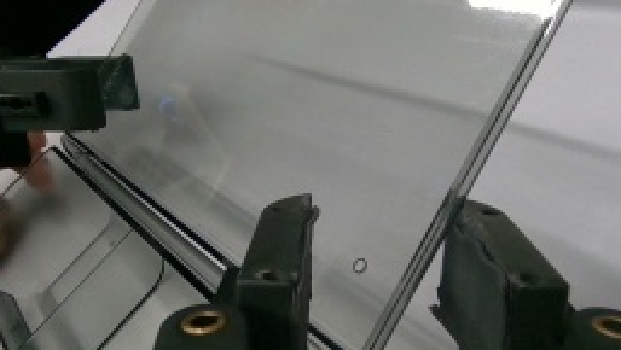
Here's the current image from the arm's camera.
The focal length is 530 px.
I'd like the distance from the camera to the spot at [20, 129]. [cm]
20.7 cm

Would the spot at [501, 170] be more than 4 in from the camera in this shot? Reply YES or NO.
YES

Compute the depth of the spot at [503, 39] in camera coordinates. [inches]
3.7 in

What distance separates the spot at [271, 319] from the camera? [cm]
6.8 cm

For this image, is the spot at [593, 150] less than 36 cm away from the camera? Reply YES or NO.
YES

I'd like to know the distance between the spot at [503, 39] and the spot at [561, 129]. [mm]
79 mm

